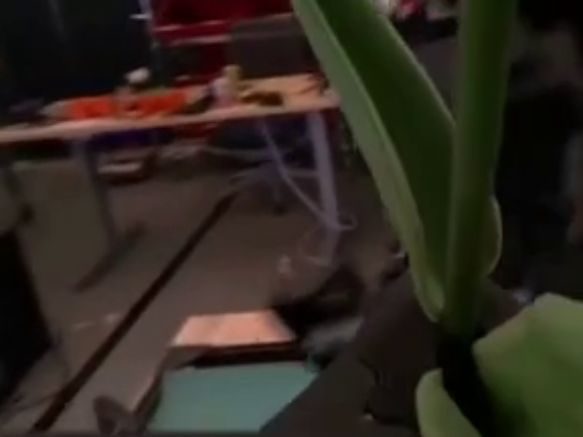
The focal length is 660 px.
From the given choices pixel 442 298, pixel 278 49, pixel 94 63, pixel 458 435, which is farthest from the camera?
pixel 94 63

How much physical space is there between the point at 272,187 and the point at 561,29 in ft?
13.38

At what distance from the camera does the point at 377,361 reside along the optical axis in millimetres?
72

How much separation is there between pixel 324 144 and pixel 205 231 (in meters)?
1.01

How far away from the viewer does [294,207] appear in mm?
4028

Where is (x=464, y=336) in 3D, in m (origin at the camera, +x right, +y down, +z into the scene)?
(0.023, 0.015, 0.083)

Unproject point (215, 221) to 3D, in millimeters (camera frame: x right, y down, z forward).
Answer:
(-435, 14, 4034)

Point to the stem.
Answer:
(480, 124)

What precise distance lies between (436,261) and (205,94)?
3.30 m

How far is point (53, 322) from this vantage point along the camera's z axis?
320.8cm

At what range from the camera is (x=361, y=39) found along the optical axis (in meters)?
0.10

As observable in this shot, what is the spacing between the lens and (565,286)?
0.19 meters

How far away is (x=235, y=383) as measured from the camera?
836 millimetres

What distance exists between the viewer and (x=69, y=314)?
10.635 feet

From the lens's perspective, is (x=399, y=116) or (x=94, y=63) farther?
(x=94, y=63)

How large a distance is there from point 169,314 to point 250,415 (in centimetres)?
236.8

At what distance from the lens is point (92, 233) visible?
4.19m

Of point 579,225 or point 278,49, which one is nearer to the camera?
point 579,225
